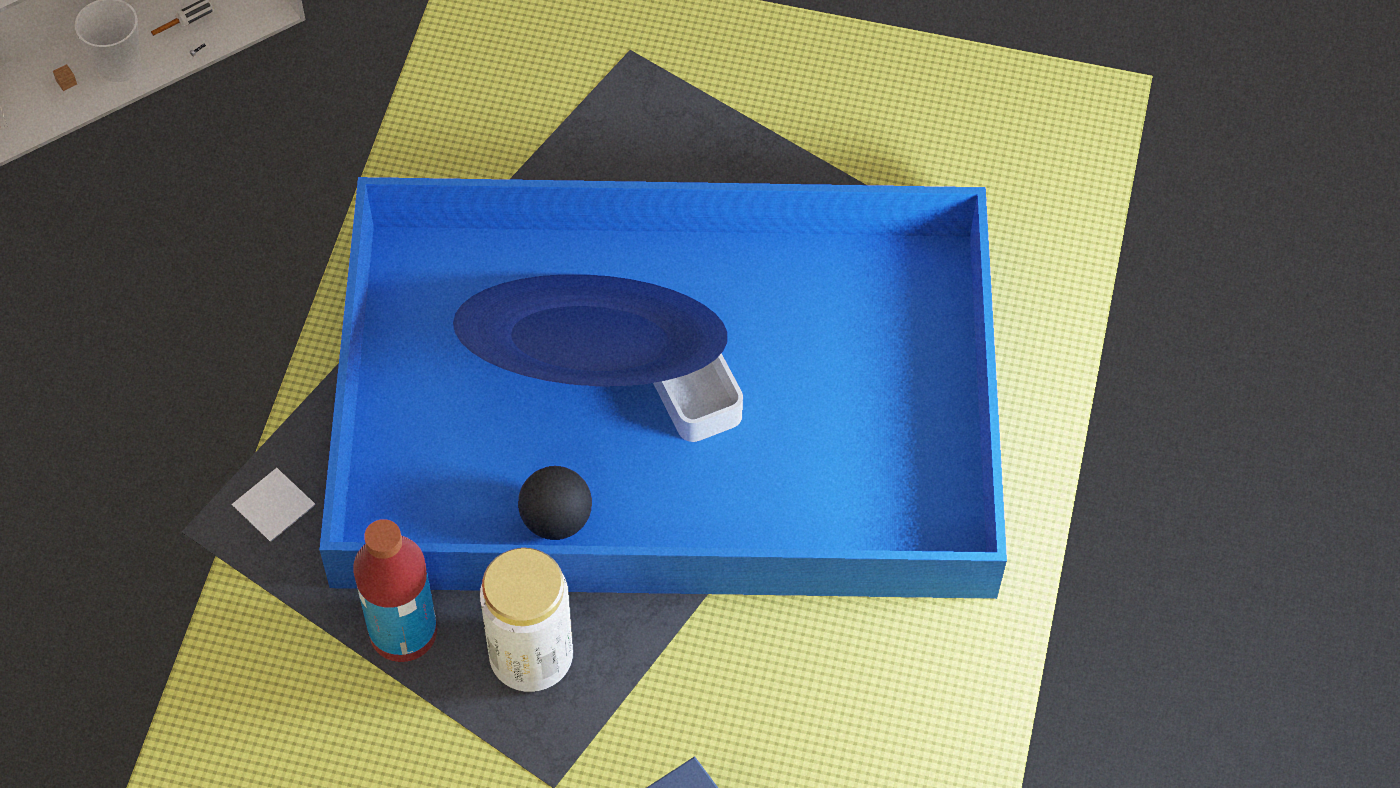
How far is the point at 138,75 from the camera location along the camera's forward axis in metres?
3.489

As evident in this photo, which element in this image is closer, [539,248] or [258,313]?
[539,248]

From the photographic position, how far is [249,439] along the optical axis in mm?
3194

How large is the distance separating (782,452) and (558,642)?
1.028 feet

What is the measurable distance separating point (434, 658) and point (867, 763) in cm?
39.2

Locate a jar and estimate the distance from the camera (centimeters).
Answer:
[527,619], 203.7 centimeters

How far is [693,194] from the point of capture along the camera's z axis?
2353 millimetres

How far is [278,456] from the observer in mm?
2278

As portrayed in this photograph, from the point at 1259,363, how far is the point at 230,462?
1.360 meters

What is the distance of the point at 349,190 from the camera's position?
3398 mm

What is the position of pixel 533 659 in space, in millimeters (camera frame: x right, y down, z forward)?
(-142, 226, 2097)

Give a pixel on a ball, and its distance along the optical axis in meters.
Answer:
(555, 502), 2.182 meters

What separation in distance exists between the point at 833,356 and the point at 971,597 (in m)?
0.279

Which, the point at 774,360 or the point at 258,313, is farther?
the point at 258,313

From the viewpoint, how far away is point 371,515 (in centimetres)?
224.4

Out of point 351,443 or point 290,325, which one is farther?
point 290,325

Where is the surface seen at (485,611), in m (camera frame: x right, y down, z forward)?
(-0.180, 0.182, 2.059)

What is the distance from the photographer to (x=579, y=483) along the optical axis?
7.214 feet

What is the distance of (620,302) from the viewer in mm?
2342
